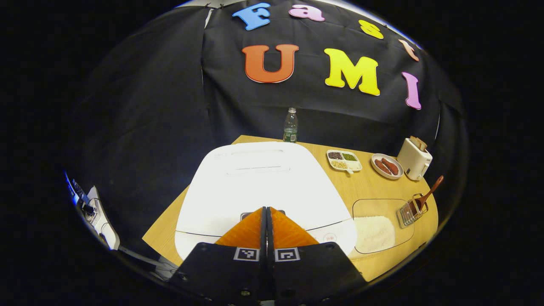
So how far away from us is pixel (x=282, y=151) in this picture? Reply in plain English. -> The camera is separated from pixel (x=282, y=151) by 313mm.
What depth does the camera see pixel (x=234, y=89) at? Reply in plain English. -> Along the camera's viewing axis, pixel (x=234, y=89) is 671mm out.
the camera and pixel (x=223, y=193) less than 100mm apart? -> no
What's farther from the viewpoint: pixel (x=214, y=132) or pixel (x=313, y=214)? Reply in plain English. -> Of pixel (x=214, y=132) and pixel (x=313, y=214), the camera is farther from pixel (x=214, y=132).
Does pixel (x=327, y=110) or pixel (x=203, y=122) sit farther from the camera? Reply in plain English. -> For pixel (x=327, y=110) versus pixel (x=203, y=122), the deeper object is pixel (x=203, y=122).
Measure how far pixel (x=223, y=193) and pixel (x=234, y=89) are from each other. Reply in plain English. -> From pixel (x=223, y=193) to pixel (x=234, y=89) it is 695mm.
